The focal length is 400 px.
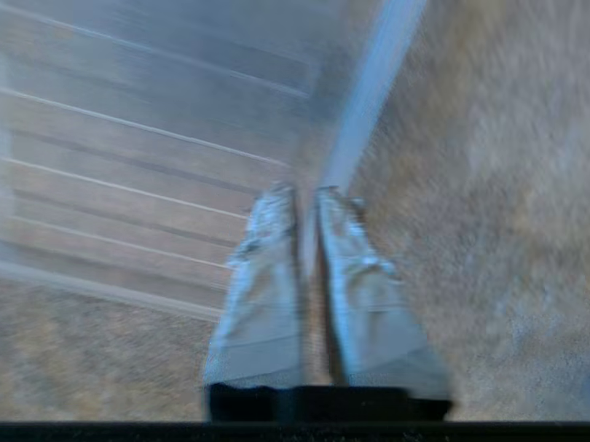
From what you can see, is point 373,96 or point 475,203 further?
point 475,203

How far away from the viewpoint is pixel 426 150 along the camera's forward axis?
19.1 cm

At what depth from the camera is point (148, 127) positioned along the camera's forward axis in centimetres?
18.0

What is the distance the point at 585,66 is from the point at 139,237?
223mm

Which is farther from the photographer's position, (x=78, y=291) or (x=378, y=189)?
(x=78, y=291)

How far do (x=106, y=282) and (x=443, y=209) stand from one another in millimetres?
192

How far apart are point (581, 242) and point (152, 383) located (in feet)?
0.916

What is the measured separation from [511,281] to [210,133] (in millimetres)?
187

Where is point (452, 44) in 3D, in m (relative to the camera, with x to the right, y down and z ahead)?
(0.065, -0.073, 0.168)

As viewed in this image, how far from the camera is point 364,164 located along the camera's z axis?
0.194 meters

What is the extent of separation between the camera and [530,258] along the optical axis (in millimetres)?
226

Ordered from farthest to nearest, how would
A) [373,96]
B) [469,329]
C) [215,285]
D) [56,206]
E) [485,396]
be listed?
[485,396] → [469,329] → [215,285] → [56,206] → [373,96]

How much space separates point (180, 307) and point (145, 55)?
0.467 ft

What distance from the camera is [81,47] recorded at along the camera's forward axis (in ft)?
0.531

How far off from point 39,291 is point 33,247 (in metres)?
0.033

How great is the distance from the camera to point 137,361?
260mm

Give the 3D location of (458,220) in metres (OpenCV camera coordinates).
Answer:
(0.085, 0.000, 0.212)

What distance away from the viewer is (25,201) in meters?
0.197

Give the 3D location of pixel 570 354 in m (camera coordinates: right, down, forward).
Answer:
(0.179, 0.088, 0.268)

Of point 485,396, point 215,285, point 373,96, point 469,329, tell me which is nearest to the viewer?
point 373,96

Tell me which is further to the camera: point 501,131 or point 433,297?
point 433,297

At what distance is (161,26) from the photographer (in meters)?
0.159

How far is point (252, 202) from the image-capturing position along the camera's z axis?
0.201 metres
